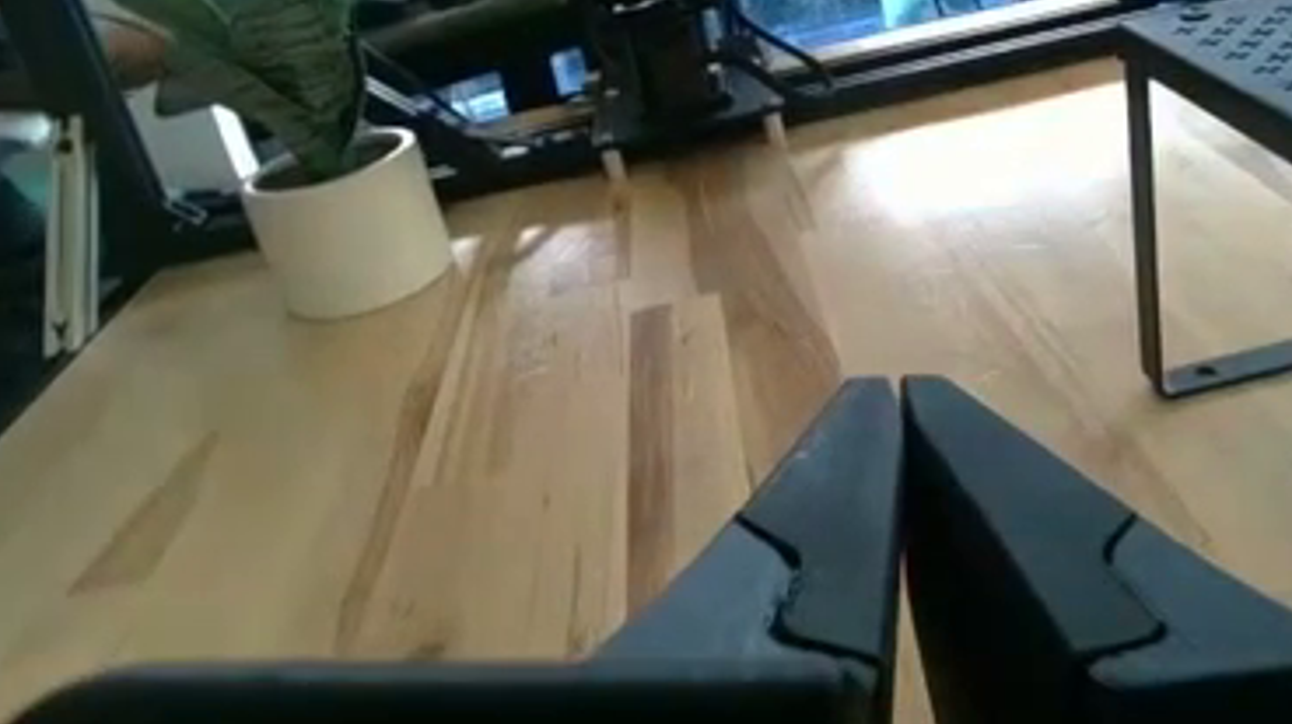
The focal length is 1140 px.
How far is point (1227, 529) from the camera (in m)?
0.34
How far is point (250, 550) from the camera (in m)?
0.42
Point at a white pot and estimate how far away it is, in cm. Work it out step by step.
Location: (355, 250)
Endpoints: (263, 254), (433, 197)
Apparent size = √((433 - 263)² + (254 - 197)²) = 179 px
True size ≈ 9.2 cm
Depth = focal length · true size / apparent size = 1140 · 9.2 / 179 = 58.6 cm
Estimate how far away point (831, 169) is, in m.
0.68
